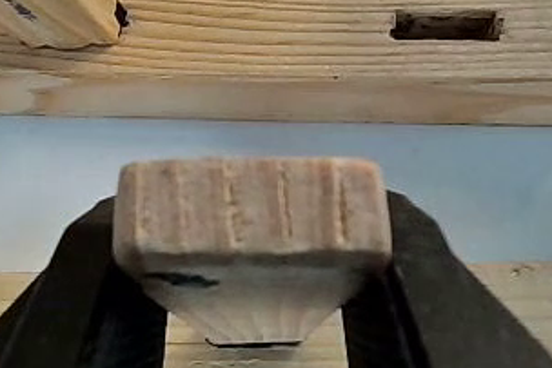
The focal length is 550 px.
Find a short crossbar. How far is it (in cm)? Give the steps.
Pixel: (253, 216)
Edge pixels: (115, 254), (391, 246)
Span in the image = sqrt((391 - 115)**2 + (254 - 246)**2) = 276 px
Physical span ~ 3.3 cm
Depth = focal length * physical span / span in the image = 550 * 3.3 / 276 = 6.6 cm
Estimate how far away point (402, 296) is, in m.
0.064
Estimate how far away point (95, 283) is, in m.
0.067
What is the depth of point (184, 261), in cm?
6.5
